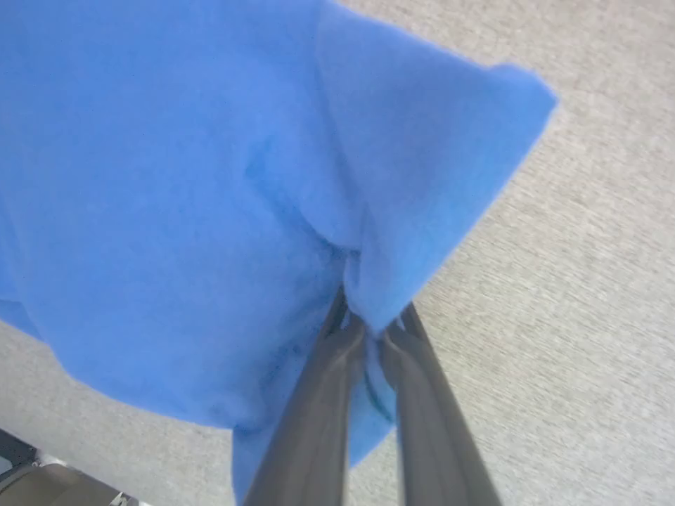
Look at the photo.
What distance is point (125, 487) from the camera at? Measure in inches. Roughly 6.7 inches from the viewpoint.
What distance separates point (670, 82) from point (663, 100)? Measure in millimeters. I get 8 millimeters.
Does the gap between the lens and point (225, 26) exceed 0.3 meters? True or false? false
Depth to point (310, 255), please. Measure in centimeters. Depth: 13.0 centimeters.
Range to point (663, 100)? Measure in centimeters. The depth is 12.5 centimeters.
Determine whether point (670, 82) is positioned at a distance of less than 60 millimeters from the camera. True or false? false
